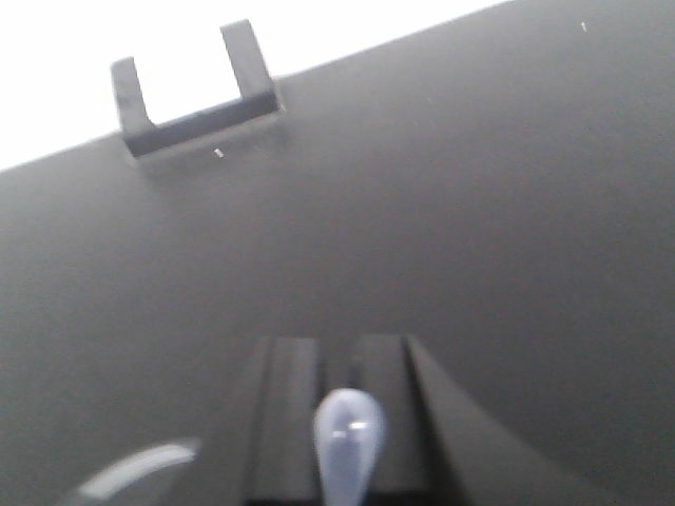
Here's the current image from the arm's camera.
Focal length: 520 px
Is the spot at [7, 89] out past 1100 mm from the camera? no
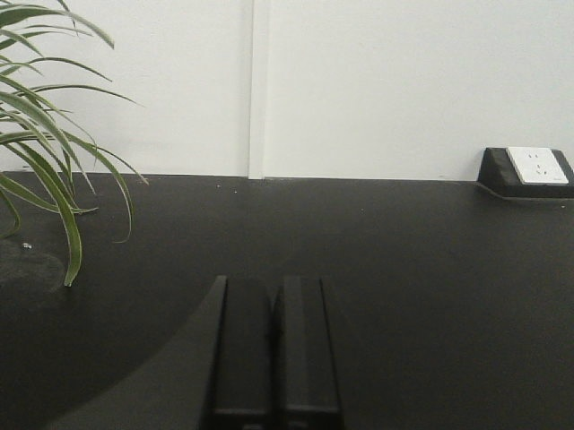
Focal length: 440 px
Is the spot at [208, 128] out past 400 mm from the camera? yes
